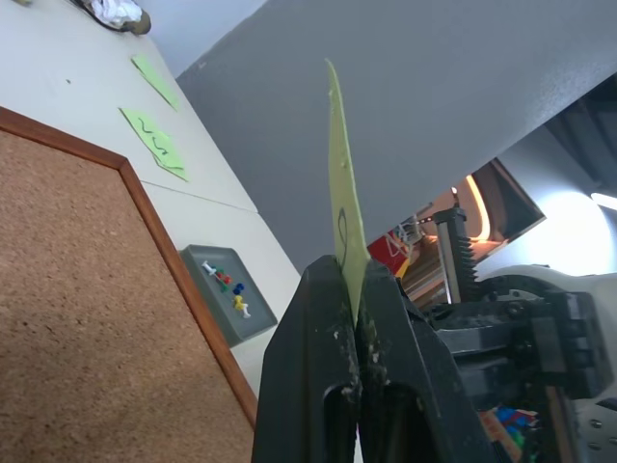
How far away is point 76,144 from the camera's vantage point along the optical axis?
0.250 m

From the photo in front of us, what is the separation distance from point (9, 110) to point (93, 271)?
0.110 metres

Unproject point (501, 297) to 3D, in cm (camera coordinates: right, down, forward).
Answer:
(8.3, 2.7, 15.9)

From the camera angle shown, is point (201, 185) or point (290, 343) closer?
point (290, 343)

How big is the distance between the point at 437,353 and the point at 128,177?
0.914 feet

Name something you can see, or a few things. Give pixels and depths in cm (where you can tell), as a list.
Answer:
- grey tray (216, 308)
- pushpins (227, 284): 34.4 cm

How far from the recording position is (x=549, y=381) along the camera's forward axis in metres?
0.125

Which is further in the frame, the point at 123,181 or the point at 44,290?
the point at 123,181

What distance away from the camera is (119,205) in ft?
0.828

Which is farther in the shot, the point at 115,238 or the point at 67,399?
the point at 115,238

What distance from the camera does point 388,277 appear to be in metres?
0.075

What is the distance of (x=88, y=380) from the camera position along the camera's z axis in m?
0.152

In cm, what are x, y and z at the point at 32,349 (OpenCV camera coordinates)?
(-10.5, 4.3, 14.0)

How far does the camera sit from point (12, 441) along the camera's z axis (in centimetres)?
11.7

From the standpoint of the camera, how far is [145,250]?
0.809 ft

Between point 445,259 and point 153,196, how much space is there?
0.262m

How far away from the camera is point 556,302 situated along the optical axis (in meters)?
0.128

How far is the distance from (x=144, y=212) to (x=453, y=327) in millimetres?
231
